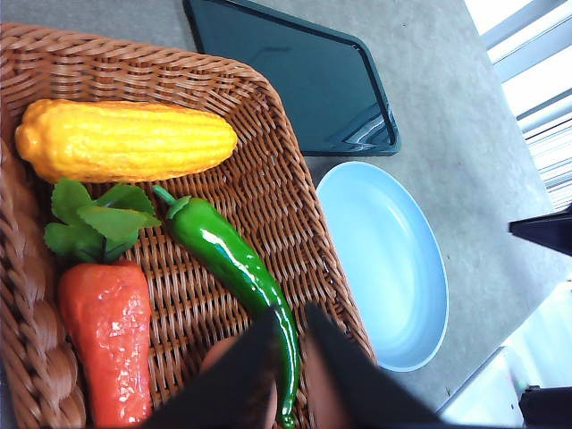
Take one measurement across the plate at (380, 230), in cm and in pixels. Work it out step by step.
Actual size ≈ 20.3 cm
Edge pixels: (355, 161), (428, 360)
Size in pixels = sqrt((428 - 355)^2 + (360 - 161)^2) = 212 px
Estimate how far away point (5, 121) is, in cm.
20.0
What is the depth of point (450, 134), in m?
0.65
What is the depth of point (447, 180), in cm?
59.3
